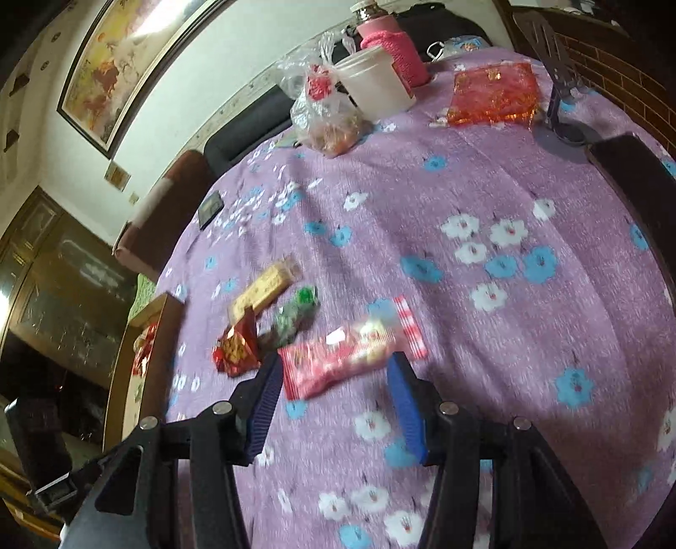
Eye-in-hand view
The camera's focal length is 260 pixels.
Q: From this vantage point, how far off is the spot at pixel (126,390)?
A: 36.4 centimetres
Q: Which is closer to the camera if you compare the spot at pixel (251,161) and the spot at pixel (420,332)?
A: The spot at pixel (420,332)
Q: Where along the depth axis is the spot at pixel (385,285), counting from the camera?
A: 17.4 centimetres
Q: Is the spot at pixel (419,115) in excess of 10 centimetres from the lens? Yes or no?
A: Yes
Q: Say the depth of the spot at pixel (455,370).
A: 12.3 centimetres
